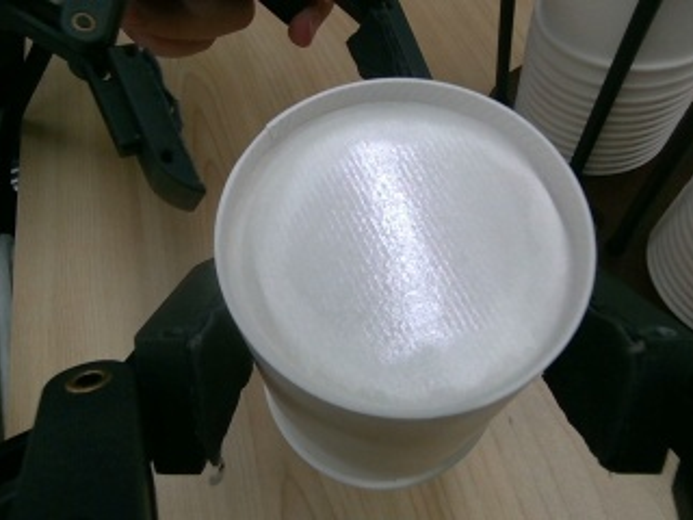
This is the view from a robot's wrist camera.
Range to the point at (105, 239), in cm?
27.3
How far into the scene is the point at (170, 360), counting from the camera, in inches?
2.6
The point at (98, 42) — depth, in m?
0.124
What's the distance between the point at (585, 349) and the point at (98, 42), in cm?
13.6
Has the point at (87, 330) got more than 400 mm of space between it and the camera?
Nope.
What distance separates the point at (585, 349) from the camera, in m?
0.078
